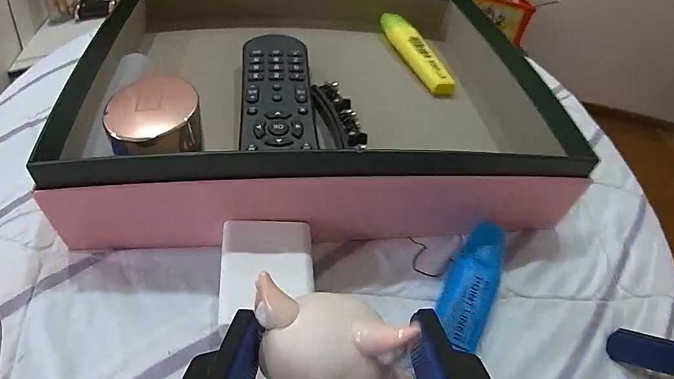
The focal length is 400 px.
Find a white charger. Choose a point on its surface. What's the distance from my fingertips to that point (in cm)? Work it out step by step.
Where the fingertips would meet: pixel (331, 320), depth ≈ 13.1 cm
White charger: pixel (267, 257), depth ≈ 16.6 cm
Ahead = object depth − fingertip depth = 16.6 − 13.1 = 3.5 cm
Right of the fingertips ≈ -2.7 cm
Down from the fingertips ≈ -1.7 cm
Total distance = √(ahead² + right² + down²) = √(3.5² + (-2.7)² + (-1.7)²) = 4.7 cm
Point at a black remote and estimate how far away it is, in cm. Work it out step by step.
Position in the image: (277, 92)
Opposite edges: (242, 92), (310, 92)
Size in the image = 310 − 242 = 68 px
True size ≈ 4.1 cm
Depth = focal length × true size ÷ size in the image = 400 × 4.1 ÷ 68 = 24.1 cm
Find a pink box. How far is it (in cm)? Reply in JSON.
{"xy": [309, 205], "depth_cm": 17.2}
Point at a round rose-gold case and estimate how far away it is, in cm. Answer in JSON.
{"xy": [151, 115], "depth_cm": 15.8}
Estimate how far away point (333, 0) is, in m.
0.311
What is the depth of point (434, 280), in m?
0.191
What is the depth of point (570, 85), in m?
1.519
